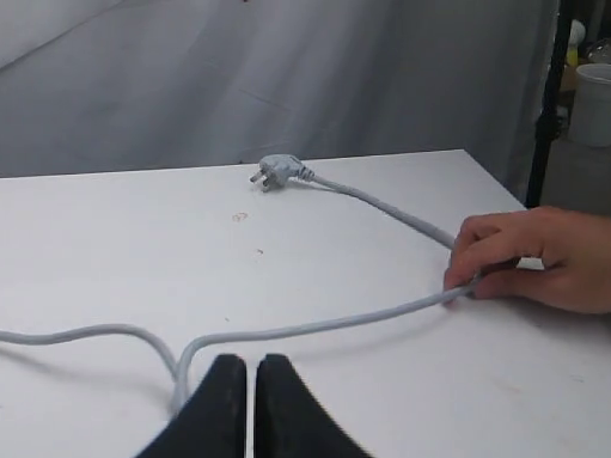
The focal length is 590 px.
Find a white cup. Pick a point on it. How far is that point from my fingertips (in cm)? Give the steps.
Where the fingertips would meet: at (250, 426), depth ~ 12.0 cm
White cup: at (598, 103), depth ~ 233.0 cm
Ahead = object depth - fingertip depth = 233.0 - 12.0 = 221.0 cm
Right of the fingertips ~ 139.1 cm
Down from the fingertips ~ -65.1 cm
Distance = sqrt(ahead**2 + right**2 + down**2) = sqrt(221.0**2 + 139.1**2 + (-65.1)**2) = 269.1 cm
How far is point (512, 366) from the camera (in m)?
0.386
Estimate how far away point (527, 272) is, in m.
0.425
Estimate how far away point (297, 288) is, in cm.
46.8
